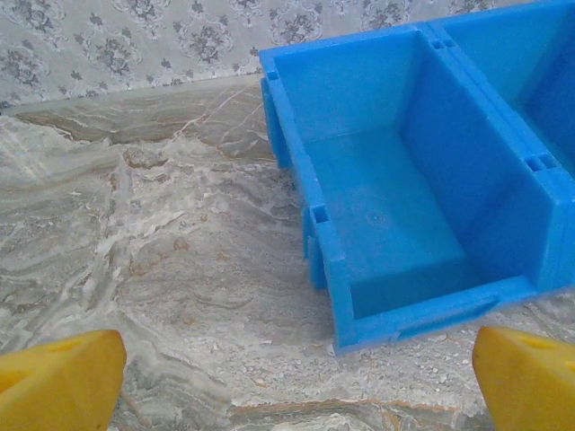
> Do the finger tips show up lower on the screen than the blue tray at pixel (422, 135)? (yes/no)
Yes.
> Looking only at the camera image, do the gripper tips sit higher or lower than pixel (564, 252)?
Lower.
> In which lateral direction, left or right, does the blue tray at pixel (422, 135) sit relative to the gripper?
right
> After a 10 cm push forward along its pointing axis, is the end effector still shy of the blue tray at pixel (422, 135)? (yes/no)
Yes.
